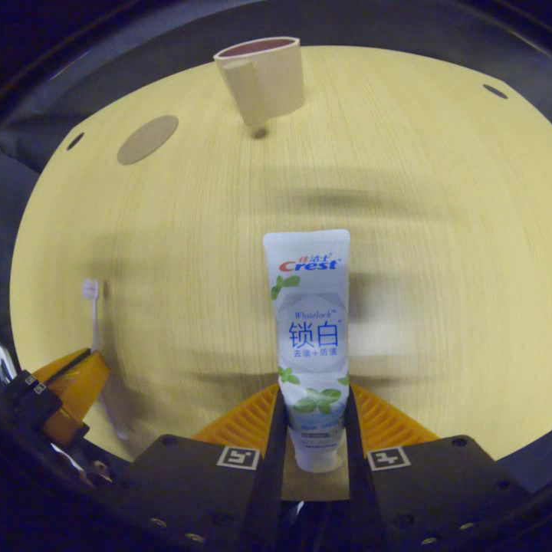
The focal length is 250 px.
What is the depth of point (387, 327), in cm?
14.8
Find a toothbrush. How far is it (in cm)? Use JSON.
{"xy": [91, 290], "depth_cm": 15.6}
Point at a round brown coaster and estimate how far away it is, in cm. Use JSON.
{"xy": [148, 139], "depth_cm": 17.9}
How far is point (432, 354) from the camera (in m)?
0.14
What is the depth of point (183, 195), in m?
0.16
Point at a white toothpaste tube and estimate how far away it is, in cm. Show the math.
Location: (309, 330)
Opposite edges: (277, 351), (348, 351)
Apparent size = 348 - 277 = 71 px
Physical size ~ 3.2 cm
Distance = focal length * physical size / apparent size = 250 * 3.2 / 71 = 11.3 cm
